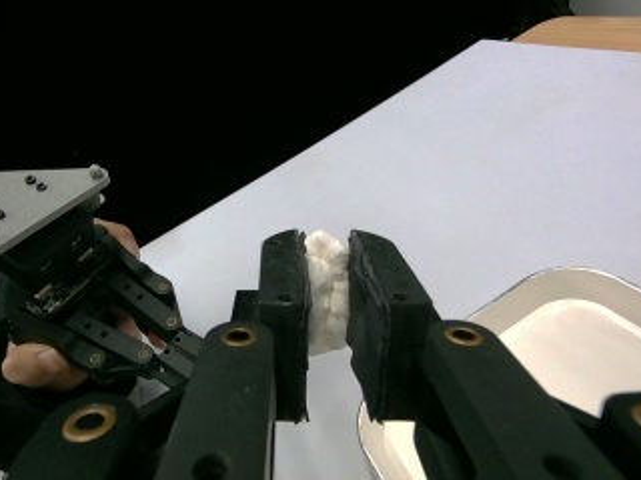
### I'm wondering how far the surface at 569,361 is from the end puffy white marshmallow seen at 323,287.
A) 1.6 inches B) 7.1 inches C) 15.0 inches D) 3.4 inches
B

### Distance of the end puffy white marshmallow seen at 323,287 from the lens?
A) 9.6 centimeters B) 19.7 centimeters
A

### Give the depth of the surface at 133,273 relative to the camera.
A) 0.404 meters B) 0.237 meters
B

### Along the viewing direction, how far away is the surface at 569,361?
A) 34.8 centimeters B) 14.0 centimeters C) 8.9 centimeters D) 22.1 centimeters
D

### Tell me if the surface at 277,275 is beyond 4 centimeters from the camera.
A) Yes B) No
A

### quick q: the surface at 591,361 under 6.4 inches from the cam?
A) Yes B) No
B

